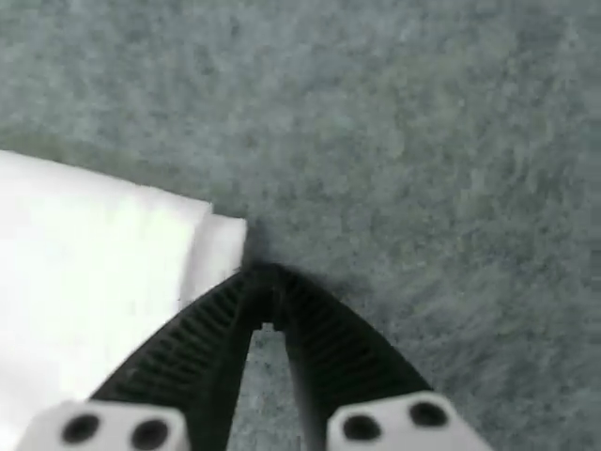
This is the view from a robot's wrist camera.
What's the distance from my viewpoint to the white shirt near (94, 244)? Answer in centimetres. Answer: 11.2
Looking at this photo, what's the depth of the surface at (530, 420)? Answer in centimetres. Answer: 13.4
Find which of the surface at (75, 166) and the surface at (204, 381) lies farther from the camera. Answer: surface at (75, 166)
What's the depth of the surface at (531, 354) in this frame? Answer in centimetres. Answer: 12.7
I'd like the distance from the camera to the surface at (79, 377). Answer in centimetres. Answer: 12.2
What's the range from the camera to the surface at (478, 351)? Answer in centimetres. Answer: 12.6
